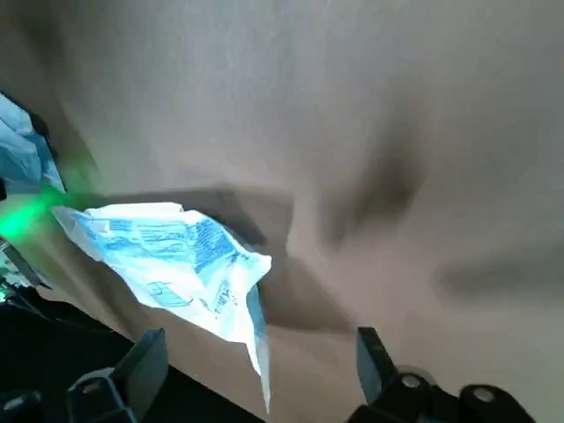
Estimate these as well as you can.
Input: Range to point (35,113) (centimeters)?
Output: 22.1 centimeters.
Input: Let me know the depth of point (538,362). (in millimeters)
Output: 160 millimeters.
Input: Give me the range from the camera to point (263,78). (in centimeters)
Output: 12.4 centimeters.
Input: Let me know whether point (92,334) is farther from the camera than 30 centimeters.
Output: Yes.
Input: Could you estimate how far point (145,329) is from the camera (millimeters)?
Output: 513 millimeters.
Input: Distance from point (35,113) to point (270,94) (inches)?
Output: 7.2 inches.
